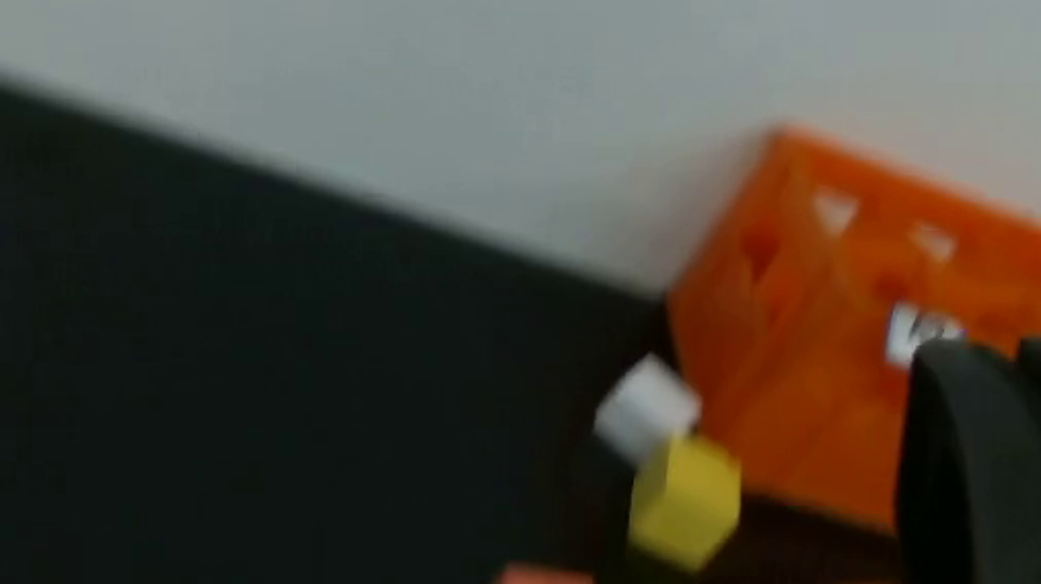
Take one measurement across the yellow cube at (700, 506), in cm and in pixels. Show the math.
Real span: about 4.8 cm
Edges: (638, 479), (736, 522)
Apparent span = sqrt((736 - 638)^2 + (522 - 479)^2) = 107 px
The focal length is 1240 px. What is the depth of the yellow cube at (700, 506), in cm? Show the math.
Distance from the camera = focal length * real span / apparent span = 1240 * 4.8 / 107 = 55.6 cm
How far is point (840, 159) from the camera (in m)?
0.663
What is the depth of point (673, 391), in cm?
61.4
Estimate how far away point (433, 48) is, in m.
0.633
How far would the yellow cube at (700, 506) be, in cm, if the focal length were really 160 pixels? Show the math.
Distance from the camera = focal length * real span / apparent span = 160 * 4.8 / 107 = 7.2 cm
